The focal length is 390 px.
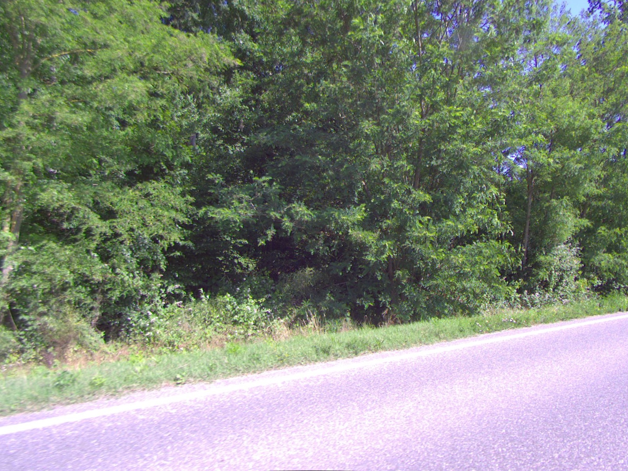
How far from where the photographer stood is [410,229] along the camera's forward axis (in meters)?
8.52

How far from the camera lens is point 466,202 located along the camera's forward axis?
10.7 metres

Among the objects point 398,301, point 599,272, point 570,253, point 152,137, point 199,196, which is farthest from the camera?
point 599,272

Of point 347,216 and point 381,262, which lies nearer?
point 347,216

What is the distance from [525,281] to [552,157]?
13.4ft

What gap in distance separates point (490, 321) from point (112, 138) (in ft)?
28.8

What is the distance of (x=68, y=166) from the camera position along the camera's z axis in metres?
7.10

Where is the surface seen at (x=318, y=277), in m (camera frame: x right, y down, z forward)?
(0.15, 1.19, 11.39)

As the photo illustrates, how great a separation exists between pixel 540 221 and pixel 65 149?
13.8 meters

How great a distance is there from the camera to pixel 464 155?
8958mm

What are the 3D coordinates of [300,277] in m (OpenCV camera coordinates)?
(-0.37, 1.06, 10.20)

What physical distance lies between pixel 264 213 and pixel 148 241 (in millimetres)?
2840

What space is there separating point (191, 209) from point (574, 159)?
12.1 m

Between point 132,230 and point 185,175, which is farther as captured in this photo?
point 185,175

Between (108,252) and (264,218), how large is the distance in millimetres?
3957

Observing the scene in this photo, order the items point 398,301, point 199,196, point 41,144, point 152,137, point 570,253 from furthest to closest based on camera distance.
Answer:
point 570,253 → point 199,196 → point 398,301 → point 152,137 → point 41,144

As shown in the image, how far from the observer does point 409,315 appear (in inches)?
401

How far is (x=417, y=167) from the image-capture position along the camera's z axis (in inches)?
408

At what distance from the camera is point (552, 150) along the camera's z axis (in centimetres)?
1203

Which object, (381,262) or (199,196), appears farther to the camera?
(199,196)

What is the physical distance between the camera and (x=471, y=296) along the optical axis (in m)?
9.92

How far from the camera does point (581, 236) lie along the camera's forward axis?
15881mm

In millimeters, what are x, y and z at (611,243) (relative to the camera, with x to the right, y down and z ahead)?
(13617, 374, 17680)
